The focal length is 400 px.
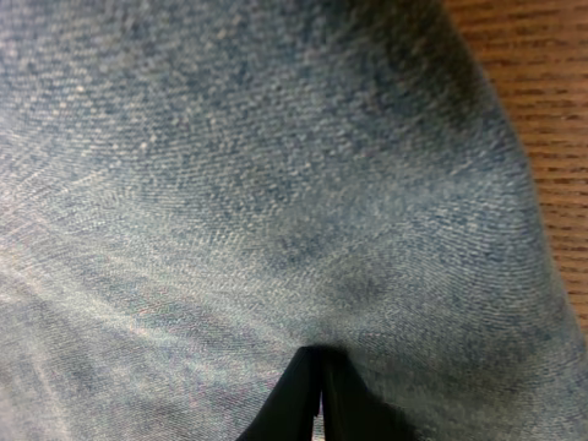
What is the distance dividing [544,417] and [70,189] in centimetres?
11.0

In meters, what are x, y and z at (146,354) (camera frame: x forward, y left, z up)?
(0.119, 0.043, -0.039)

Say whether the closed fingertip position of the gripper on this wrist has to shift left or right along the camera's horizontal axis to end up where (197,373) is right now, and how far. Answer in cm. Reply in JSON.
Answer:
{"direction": "left", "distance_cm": 3.3}

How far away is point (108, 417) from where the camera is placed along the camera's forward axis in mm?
142

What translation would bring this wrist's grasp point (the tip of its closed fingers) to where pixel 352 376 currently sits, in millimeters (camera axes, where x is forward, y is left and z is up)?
(-21, -4, 5)

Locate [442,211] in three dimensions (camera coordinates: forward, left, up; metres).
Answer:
(0.061, -0.024, 0.001)

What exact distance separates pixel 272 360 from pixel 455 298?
0.05 meters

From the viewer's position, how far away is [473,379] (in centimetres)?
7.6

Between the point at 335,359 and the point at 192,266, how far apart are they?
3.6 cm

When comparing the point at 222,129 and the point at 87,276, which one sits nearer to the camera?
the point at 222,129

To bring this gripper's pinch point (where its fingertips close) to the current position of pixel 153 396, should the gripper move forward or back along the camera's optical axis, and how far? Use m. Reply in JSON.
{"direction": "forward", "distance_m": 0.032}

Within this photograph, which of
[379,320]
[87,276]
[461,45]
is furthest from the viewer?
[87,276]

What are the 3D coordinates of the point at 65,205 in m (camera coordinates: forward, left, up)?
(0.093, 0.051, 0.003)

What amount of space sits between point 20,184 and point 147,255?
3.5cm

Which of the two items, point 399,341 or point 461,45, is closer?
point 461,45

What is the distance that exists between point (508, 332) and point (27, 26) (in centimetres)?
9.8

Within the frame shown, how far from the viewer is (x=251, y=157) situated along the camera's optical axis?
6.6 cm

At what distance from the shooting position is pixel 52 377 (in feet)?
0.47

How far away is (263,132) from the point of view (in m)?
0.06

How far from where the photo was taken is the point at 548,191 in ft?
0.19

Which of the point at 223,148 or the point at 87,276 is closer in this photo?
the point at 223,148

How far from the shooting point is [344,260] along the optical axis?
0.07 m

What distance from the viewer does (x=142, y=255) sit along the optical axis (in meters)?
0.09

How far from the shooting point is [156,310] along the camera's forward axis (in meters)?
0.10

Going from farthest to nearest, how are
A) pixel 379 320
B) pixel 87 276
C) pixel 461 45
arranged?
pixel 87 276 → pixel 379 320 → pixel 461 45

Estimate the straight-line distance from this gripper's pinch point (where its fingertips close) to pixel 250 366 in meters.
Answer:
0.02
